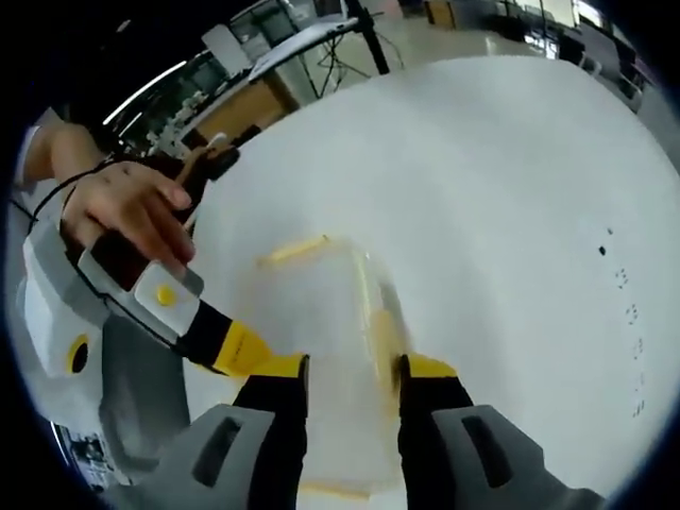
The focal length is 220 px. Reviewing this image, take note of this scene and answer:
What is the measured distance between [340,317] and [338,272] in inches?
1.76

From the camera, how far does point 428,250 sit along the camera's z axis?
0.197m

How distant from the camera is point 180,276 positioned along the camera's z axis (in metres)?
0.090

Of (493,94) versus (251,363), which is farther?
(493,94)

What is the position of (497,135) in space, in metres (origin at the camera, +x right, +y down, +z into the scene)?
(0.193, -0.160, 0.213)

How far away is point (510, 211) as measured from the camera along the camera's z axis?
177 millimetres

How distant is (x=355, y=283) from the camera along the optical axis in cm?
21.2

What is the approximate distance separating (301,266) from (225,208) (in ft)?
0.764

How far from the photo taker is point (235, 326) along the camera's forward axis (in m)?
0.095

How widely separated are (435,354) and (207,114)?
2.069m

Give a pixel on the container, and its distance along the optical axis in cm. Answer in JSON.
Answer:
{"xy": [340, 320], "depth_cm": 20.2}

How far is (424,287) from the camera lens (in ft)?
0.609

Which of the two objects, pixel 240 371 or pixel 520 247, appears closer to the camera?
pixel 240 371

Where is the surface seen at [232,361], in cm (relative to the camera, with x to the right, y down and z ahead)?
(-5.5, 4.9, 8.8)

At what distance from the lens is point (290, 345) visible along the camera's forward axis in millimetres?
211

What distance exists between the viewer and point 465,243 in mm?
185

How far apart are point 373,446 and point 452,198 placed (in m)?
0.247

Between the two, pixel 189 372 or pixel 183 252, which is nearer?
pixel 183 252
